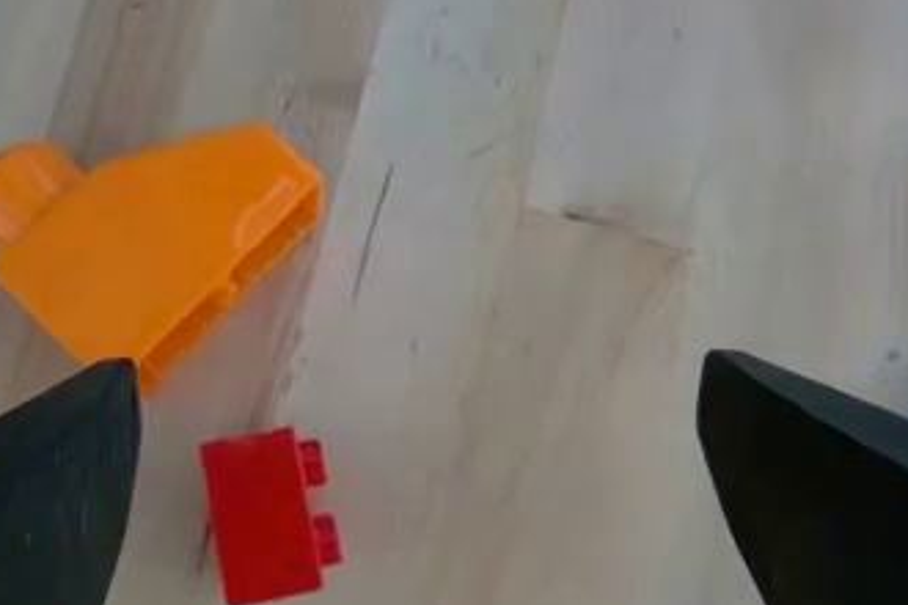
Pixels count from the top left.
Measuring horizontal pixel position from the image's left edge, is the orange toy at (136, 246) farther from that edge than the small red block at (279, 543)? Answer: no
If you scatter-plot the objects' pixel coordinates on matplotlib's default y-up axes without inverting them, which of the orange toy or the small red block at (279, 543) is plotted higher? Answer: the small red block
Would the test x > width / 2 evaluate to true for the small red block at (279, 543)? Answer: no
If x were measured rightward from the left edge, which of the orange toy and the image centre would have the higher x, the centre or the object? Answer: the centre
